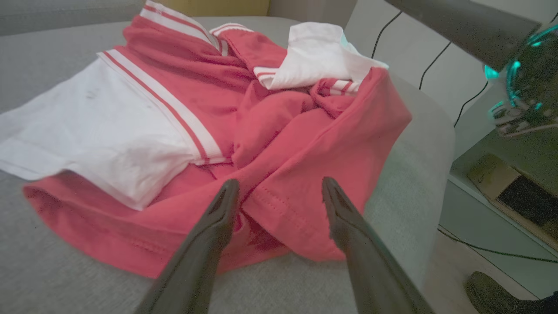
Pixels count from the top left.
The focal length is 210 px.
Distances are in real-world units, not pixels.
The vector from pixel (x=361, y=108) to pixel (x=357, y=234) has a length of 10cm.
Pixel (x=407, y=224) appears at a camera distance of 22cm.
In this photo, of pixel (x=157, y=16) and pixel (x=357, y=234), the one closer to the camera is pixel (x=357, y=234).
